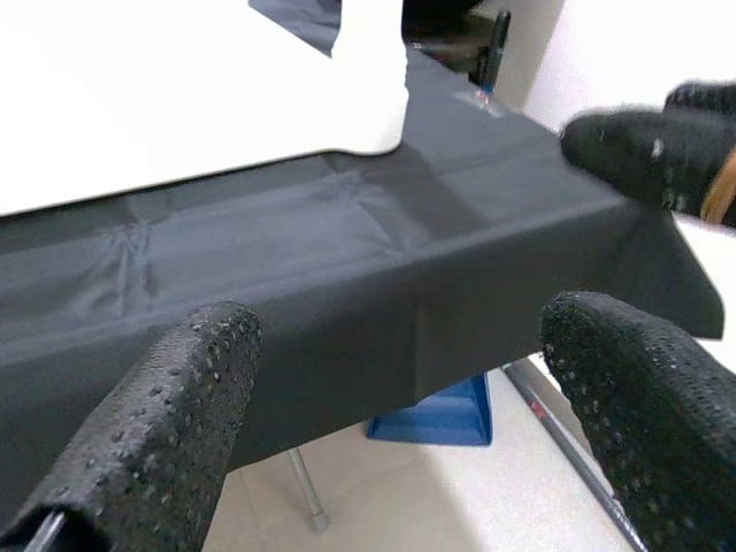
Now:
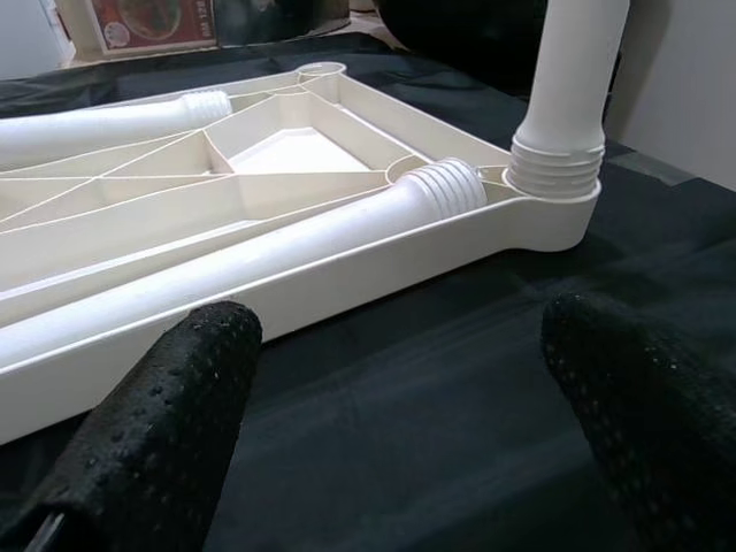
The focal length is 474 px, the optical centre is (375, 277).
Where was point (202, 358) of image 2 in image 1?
on the gripper
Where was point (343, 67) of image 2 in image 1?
out of view
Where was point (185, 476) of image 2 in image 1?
on the gripper
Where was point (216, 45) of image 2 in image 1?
out of view
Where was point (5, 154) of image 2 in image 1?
out of view
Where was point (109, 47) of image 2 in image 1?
out of view
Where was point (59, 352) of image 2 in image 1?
out of view
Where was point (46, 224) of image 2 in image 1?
out of view
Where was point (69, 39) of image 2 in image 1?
out of view
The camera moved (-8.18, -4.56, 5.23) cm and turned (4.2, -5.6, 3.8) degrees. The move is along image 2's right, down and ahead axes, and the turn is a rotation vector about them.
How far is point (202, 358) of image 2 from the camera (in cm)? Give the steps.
In image 1: it moves with the camera, so can't triangulate
Depth by eye ≈ 7.5 cm
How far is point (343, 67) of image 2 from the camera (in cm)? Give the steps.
In image 1: out of view, so can't triangulate
Depth by eye ≈ 48.7 cm
